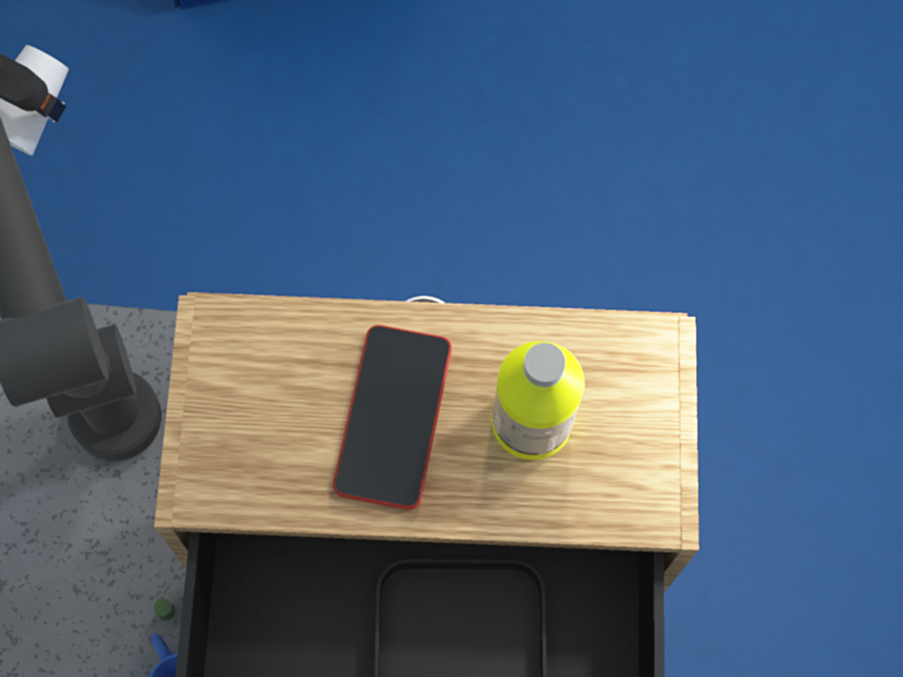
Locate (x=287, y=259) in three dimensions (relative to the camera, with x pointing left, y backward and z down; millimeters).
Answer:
(310, -2891, -148)

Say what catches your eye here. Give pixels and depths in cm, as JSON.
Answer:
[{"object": "phone", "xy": [392, 417], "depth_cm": 124.1}, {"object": "cap", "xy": [164, 609], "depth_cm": 173.6}]

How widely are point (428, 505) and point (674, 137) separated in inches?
74.69

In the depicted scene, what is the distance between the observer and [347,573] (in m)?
1.344

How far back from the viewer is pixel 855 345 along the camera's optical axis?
2.851 meters

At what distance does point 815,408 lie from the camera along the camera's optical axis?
9.212 ft

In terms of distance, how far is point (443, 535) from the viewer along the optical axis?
121.8 cm

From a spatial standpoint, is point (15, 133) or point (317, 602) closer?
point (317, 602)

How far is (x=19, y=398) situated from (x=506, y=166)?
168.4 cm

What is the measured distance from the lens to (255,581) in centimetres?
134.0

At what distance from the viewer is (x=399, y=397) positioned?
1247 millimetres

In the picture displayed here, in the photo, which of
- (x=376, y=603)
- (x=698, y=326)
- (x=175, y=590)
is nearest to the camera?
(x=376, y=603)

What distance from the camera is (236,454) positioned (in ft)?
4.060

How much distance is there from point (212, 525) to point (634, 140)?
1.928 metres

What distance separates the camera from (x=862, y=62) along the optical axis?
3054 millimetres

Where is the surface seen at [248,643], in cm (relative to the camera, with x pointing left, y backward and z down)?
(17.5, -132.2, 26.3)

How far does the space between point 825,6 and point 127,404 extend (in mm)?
1908

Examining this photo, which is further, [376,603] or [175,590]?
[175,590]
